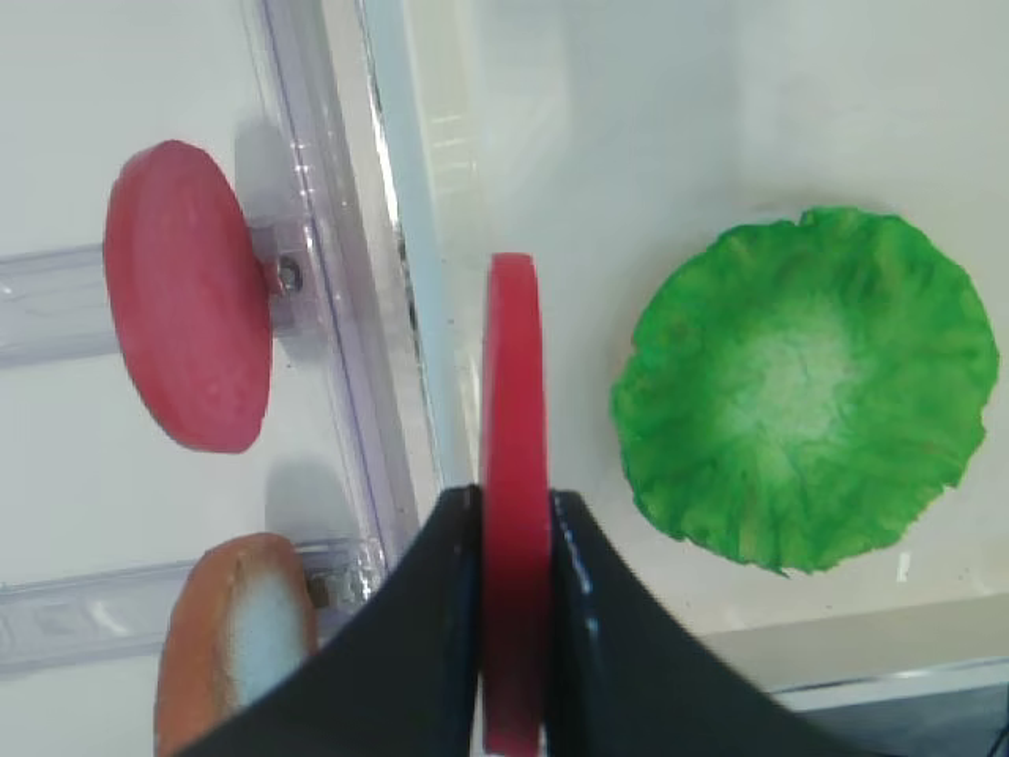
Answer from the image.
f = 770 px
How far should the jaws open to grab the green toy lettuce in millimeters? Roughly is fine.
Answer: 116 mm
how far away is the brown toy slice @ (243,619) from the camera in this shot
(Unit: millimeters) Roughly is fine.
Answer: 215 mm
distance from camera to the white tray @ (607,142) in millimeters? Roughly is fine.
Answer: 235 mm
